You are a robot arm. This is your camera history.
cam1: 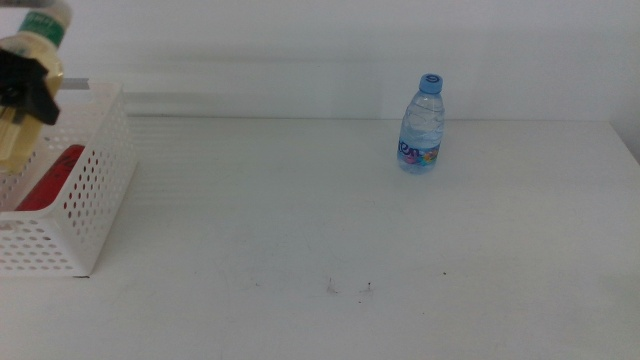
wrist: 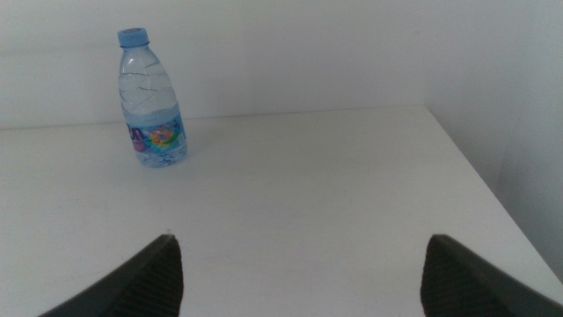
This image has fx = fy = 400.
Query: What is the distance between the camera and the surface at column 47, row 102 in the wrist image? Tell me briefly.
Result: It's about 633 mm away.
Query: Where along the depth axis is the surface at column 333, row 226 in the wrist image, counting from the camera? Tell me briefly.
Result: Estimated at 394 mm.
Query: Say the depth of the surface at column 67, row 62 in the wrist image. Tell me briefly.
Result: The surface at column 67, row 62 in the wrist image sits about 601 mm away.
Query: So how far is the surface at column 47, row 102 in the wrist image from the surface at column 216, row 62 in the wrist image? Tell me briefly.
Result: Close to 280 mm.
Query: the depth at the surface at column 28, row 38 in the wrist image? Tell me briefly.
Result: 581 mm.
